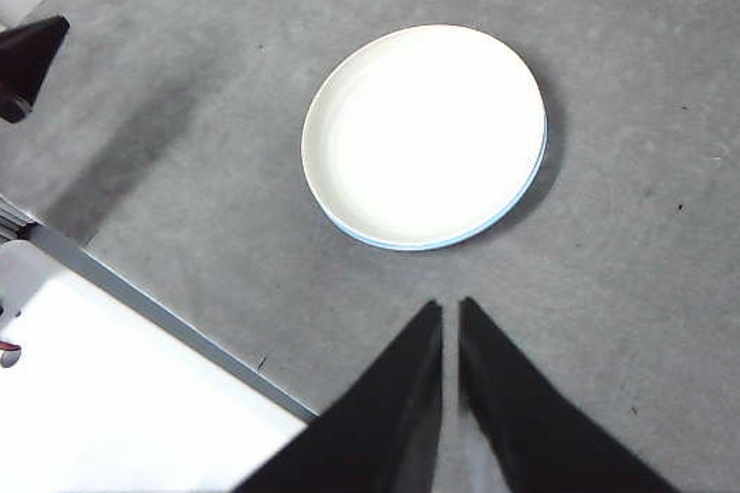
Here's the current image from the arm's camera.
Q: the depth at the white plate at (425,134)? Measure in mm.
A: ~538 mm
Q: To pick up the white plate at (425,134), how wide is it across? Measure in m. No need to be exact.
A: ~0.20 m
